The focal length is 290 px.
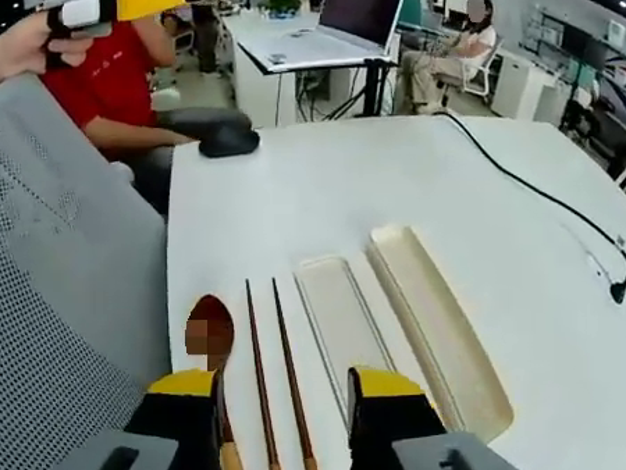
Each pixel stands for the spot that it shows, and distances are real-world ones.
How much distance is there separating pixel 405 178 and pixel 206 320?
1.110ft

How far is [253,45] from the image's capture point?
60.5 centimetres

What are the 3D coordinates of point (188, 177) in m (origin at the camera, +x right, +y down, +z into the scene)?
(-0.185, -0.088, 0.409)

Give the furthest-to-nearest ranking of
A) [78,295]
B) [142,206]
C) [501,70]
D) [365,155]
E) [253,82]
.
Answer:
[501,70], [253,82], [365,155], [142,206], [78,295]

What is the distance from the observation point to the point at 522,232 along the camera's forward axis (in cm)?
35.9

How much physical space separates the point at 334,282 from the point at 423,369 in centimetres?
12.2

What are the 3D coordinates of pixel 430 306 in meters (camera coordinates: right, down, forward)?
(0.119, 0.070, 0.272)

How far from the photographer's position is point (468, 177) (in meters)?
0.443

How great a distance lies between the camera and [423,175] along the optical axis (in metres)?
0.433

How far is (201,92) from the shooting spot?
278.6cm

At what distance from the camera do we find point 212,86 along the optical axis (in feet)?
9.524

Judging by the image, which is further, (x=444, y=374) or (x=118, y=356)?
(x=444, y=374)

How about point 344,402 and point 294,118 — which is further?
point 294,118

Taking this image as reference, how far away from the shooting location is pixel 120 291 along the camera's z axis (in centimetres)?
22.5

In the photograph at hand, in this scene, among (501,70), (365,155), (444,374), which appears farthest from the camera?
(501,70)

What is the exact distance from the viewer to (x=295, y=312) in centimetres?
26.7

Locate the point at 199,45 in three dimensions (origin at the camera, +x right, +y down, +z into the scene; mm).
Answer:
(-1418, -2542, 3098)

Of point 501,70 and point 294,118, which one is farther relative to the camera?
point 501,70

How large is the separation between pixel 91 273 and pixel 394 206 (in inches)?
13.86

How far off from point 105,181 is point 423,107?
96.00 inches

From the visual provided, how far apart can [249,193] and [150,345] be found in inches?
9.08

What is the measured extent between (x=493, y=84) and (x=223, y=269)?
13.268ft

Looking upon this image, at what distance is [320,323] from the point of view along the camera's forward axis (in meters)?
0.260
